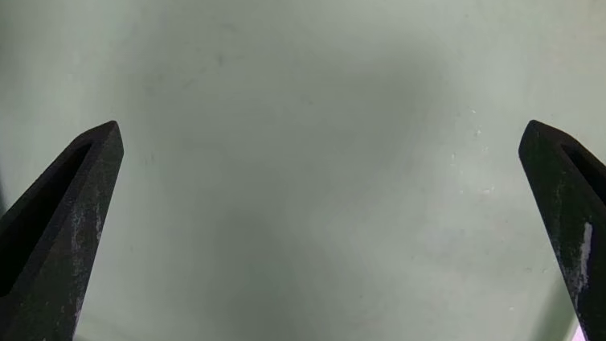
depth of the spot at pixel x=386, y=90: 21.2 cm
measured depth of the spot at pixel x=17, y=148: 21.8 cm
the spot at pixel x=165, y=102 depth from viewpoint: 21.5 cm
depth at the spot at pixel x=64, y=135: 21.7 cm
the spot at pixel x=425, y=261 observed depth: 21.1 cm
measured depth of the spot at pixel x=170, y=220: 21.6 cm
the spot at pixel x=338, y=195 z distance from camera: 21.3 cm
